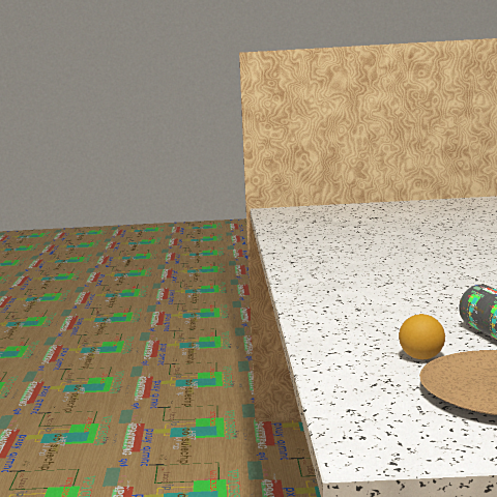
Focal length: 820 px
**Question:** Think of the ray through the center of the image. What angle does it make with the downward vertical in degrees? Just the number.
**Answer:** 77

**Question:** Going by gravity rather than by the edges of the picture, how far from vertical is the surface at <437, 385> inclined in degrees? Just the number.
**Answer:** 69

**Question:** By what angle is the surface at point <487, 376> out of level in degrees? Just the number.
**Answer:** 0

